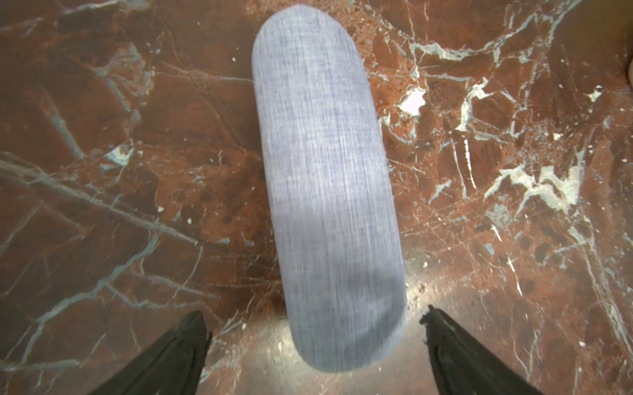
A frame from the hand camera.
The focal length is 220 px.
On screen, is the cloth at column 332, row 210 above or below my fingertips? above
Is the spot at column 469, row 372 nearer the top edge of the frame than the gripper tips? no
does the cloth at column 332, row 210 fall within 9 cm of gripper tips yes
